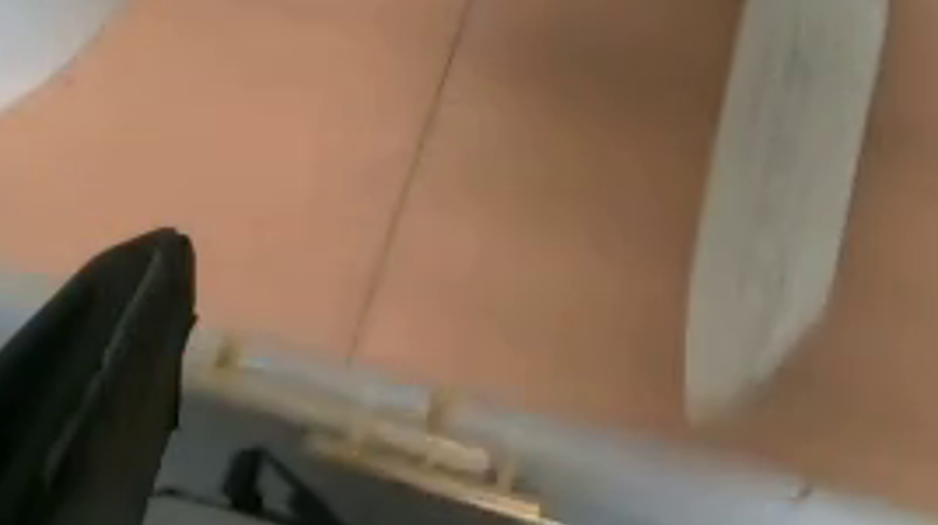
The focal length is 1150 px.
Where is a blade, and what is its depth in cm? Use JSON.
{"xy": [813, 19], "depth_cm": 36.0}
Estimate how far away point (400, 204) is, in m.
0.37
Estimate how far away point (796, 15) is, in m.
0.36
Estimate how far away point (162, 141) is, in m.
0.38
